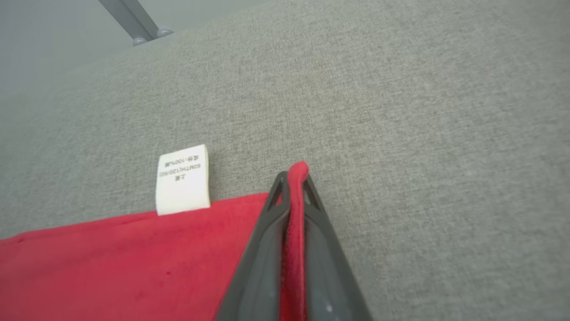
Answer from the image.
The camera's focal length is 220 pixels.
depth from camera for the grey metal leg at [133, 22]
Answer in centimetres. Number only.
47.1
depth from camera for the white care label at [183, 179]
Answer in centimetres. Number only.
10.8
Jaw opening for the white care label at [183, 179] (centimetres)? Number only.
2.7
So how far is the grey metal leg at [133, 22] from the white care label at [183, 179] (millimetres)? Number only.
557
